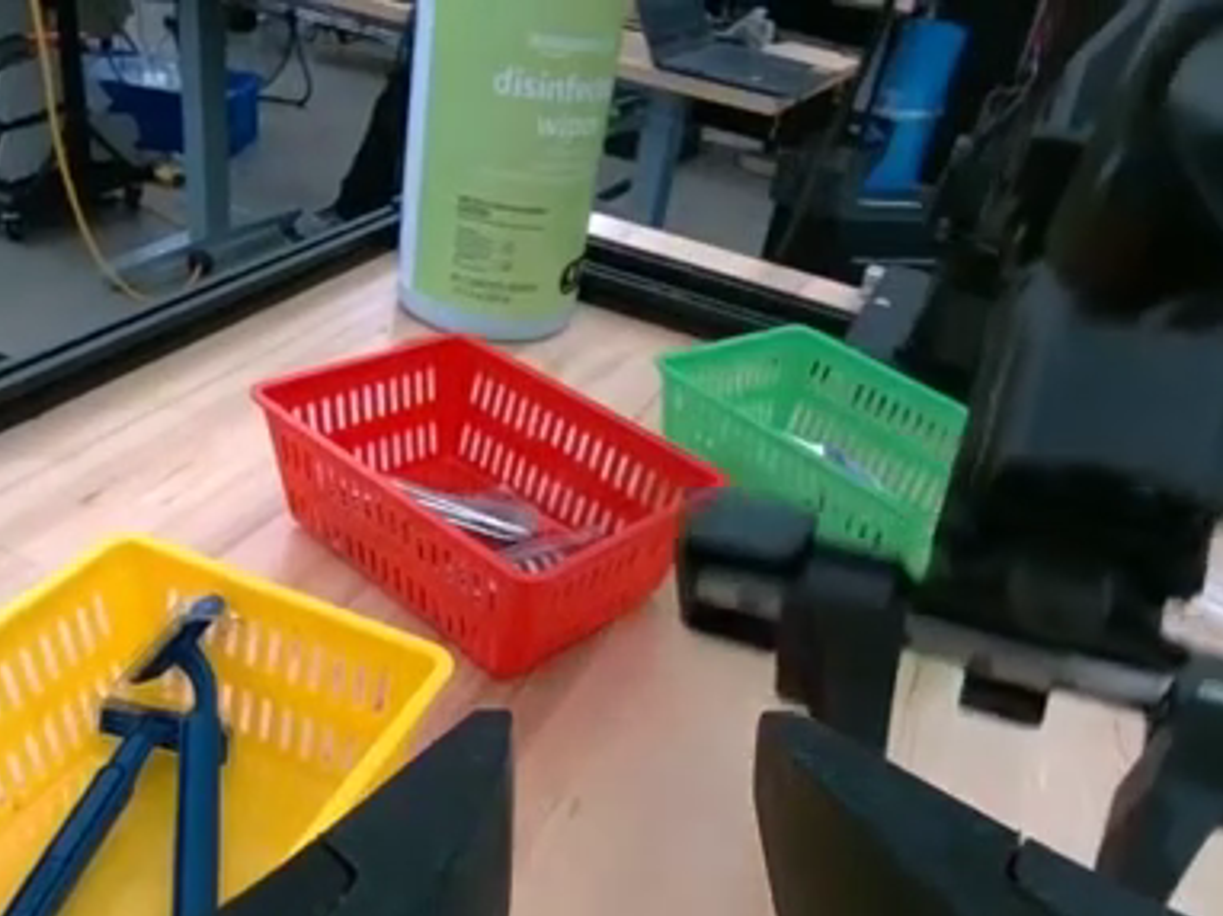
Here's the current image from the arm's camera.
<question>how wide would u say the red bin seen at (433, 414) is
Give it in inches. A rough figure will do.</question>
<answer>6</answer>
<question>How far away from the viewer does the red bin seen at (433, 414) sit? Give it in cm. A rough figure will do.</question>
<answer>46</answer>
